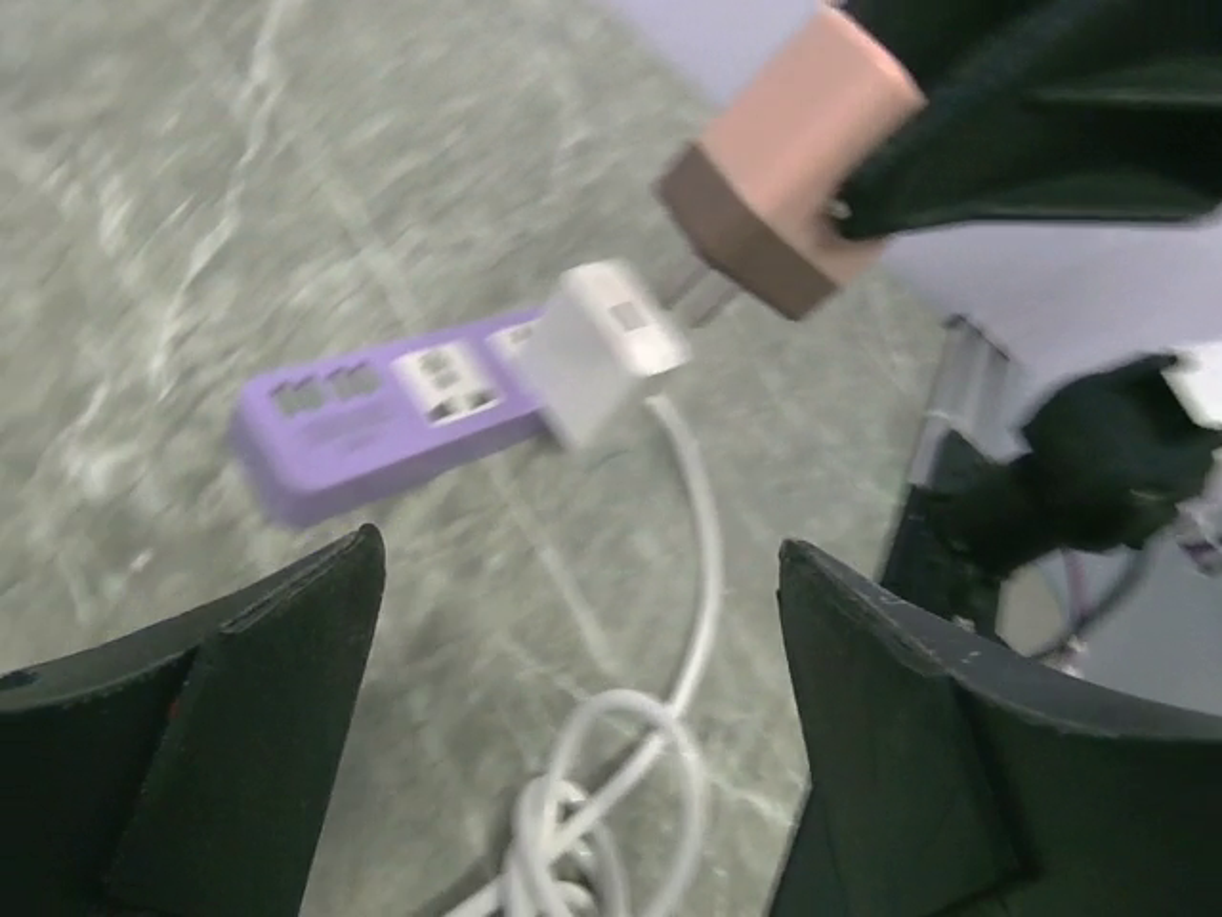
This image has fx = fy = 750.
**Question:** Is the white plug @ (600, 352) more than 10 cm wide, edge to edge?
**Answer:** No.

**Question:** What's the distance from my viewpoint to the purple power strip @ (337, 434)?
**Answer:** 26.6 cm.

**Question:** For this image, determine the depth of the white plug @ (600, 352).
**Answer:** 28.9 cm.

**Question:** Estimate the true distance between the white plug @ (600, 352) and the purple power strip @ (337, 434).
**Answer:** 10.2 cm.

